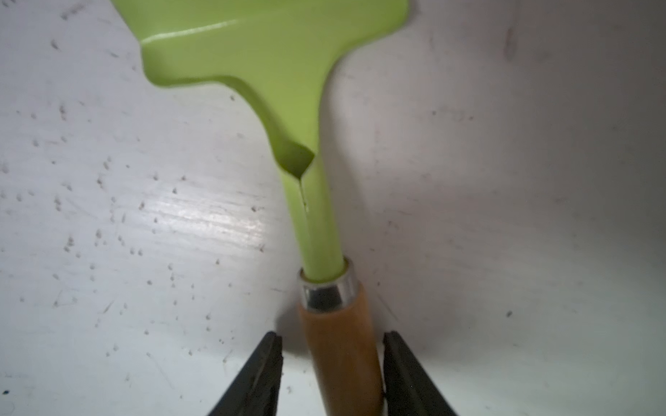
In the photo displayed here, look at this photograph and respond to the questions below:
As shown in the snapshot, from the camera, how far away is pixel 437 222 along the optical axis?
3.45 inches

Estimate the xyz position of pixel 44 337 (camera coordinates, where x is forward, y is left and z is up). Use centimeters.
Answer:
(9.6, 11.7, -4.9)

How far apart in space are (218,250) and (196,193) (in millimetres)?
21

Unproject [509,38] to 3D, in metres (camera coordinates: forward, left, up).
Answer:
(0.071, -0.051, 0.046)

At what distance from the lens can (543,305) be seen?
0.101 meters

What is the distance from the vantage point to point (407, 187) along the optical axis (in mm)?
83

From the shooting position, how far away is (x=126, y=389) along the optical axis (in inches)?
4.17

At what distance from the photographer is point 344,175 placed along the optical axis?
0.081 m

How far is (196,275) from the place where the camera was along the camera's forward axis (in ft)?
0.296

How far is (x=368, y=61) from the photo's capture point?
7.1 cm

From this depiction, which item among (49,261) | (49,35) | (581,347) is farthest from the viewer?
(581,347)

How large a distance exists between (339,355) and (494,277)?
0.217ft

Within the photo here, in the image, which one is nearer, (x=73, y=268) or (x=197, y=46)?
(x=197, y=46)

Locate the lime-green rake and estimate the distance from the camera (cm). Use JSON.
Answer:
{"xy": [311, 215], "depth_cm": 6.7}

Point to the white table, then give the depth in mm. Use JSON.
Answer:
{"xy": [132, 253], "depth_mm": 87}

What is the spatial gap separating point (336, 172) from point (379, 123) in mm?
19

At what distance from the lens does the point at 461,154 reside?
0.264 feet

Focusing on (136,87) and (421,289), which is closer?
(136,87)

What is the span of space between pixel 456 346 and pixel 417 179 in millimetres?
73
